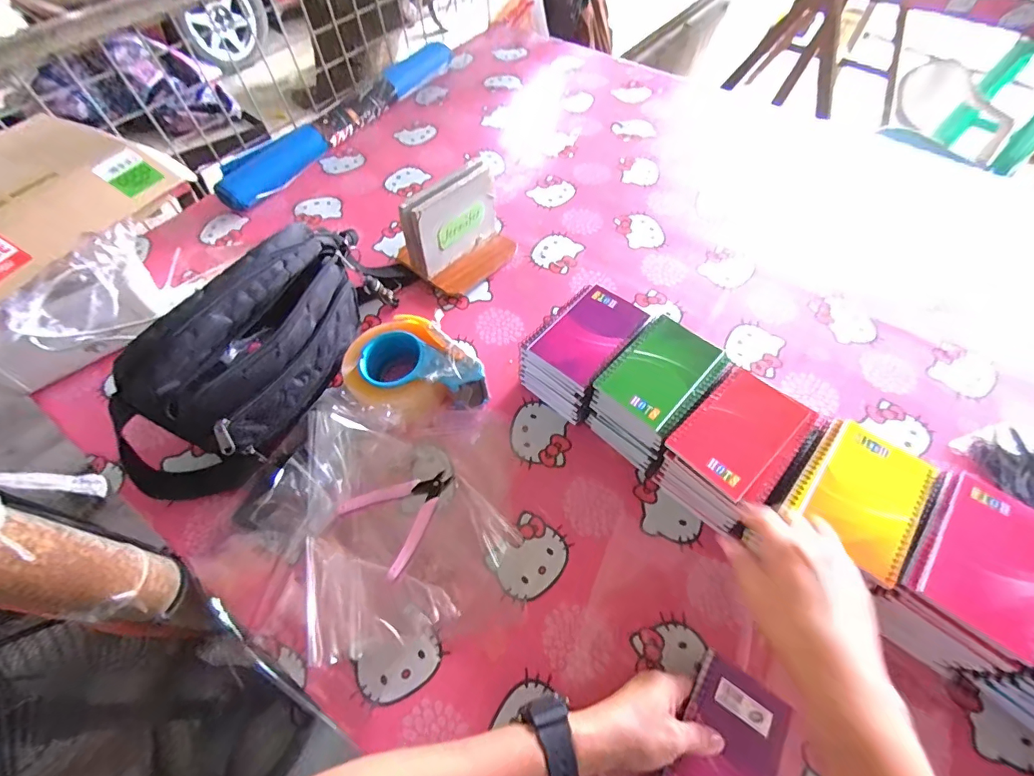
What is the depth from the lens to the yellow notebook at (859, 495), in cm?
41.1
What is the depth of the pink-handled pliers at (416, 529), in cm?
50.0
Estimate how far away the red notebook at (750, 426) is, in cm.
44.9
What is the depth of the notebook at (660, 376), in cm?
48.8
